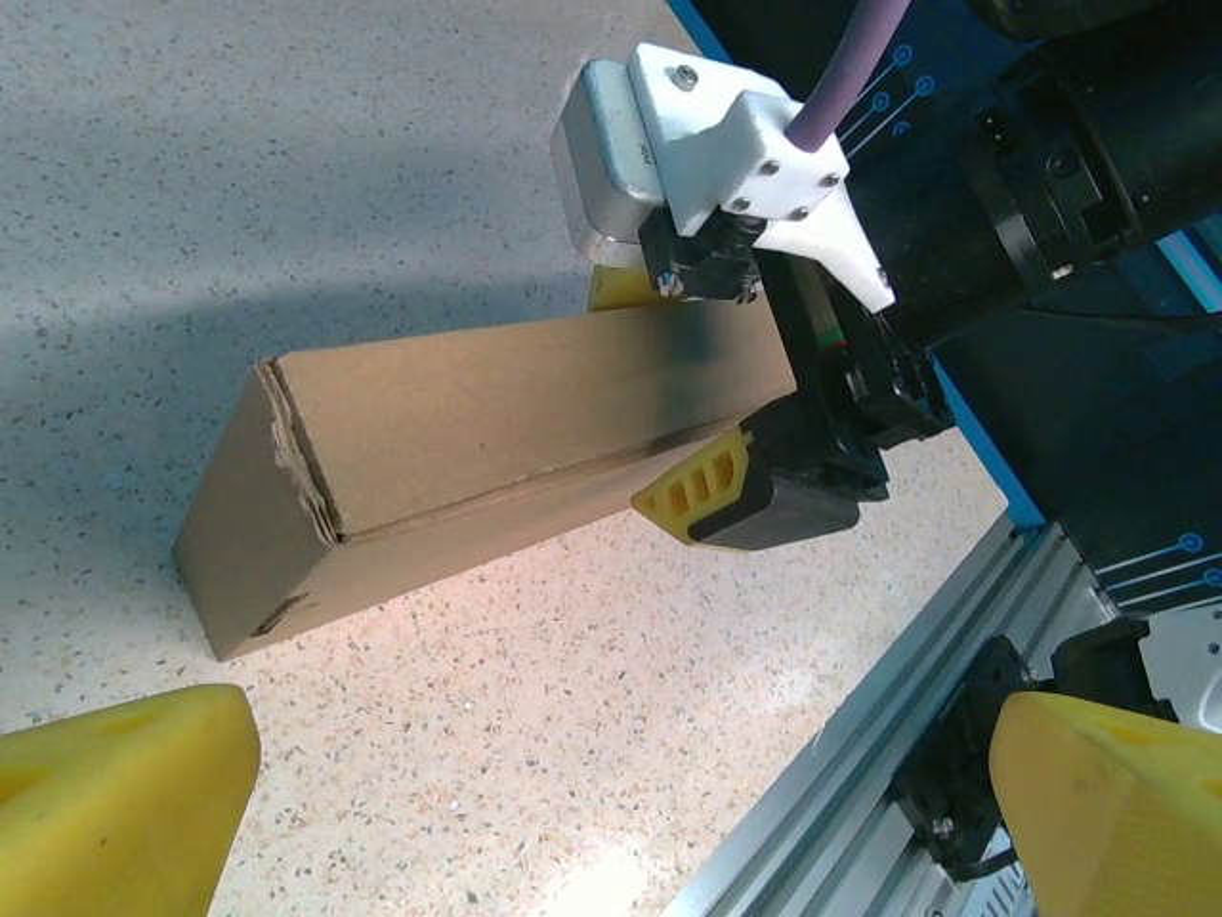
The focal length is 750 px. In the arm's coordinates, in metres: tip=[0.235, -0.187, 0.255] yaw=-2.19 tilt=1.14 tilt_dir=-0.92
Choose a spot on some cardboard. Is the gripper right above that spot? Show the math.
Cardboard: at (375, 469)
Going straight down, the gripper lands at: (252, 857)
Gap right in the picture ≈ -0.020 m, after correcting for the viewing angle (in raw pixels, the point is right of the landing spot)
Gap up in the picture ≈ 0.076 m
Picture right, in the arm's axes = (cos(yaw), sin(yaw)) = (cos(-2.19), sin(-2.19)) = (-0.580, -0.814)
Picture up, in the arm's axes = (-sin(yaw), cos(yaw)) = (0.814, -0.580)
Move = gap right · picture right + gap up · picture up = -0.020 · (-0.580, -0.814) + 0.076 · (0.814, -0.580) = (0.073, -0.028) m
Goal = tip + move = (0.235, -0.187) + (0.073, -0.028) = (0.308, -0.215) m
Distance to move = √(0.073² + (-0.028)²) = 0.078 m
Lined up (within 0.02 m)? 0.078 ≥ 0.02, so no
